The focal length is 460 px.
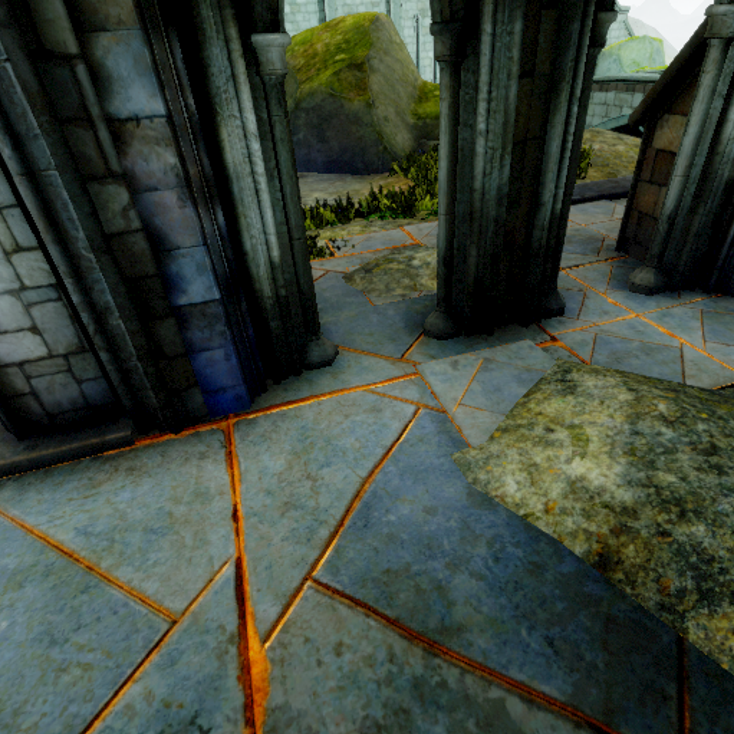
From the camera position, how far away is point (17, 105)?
211 centimetres

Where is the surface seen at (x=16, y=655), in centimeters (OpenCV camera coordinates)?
(-156, 129, 207)

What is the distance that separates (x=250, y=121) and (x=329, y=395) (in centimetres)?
185

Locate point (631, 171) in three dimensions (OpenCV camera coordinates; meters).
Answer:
(5.00, -3.69, 8.59)

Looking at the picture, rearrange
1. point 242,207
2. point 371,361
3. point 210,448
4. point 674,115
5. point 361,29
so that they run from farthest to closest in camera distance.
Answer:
point 361,29 → point 674,115 → point 371,361 → point 210,448 → point 242,207

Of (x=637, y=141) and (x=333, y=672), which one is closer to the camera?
(x=333, y=672)

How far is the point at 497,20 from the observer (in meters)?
2.77

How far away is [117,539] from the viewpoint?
8.33 ft

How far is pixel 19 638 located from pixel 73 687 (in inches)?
16.6

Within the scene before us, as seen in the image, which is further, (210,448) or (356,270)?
(356,270)

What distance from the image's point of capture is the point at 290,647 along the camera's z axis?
2.01 meters

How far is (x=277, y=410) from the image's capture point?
11.0 ft

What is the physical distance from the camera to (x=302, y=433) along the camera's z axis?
3133mm

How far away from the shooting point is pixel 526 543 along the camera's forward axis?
2322 millimetres

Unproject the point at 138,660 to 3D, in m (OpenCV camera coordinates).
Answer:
(-0.99, 1.28, 2.01)

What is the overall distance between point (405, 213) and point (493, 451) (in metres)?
5.60

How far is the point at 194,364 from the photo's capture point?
3074 mm

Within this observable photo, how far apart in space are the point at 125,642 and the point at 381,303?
3382 millimetres

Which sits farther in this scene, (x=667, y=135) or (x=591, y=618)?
(x=667, y=135)

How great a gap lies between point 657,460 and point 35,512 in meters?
3.53

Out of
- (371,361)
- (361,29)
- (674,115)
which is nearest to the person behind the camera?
(371,361)

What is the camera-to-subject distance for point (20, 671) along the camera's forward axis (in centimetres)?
202

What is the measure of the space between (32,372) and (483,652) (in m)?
2.97
